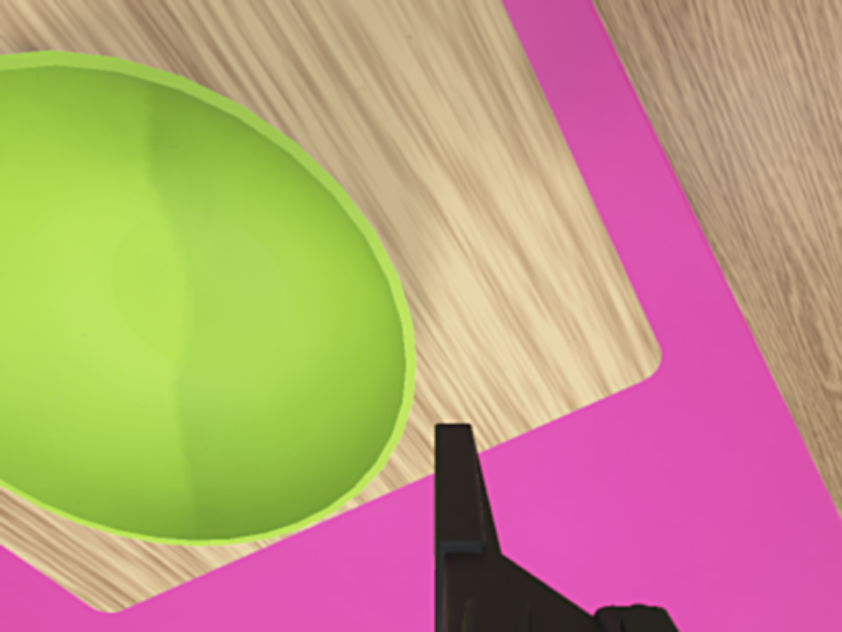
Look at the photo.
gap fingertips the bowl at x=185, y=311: 12.0cm
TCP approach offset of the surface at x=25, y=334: 9.3cm
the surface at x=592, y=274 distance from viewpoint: 18.9cm
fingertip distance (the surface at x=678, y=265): 17.8cm
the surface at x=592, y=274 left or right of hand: right
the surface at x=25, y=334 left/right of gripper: left
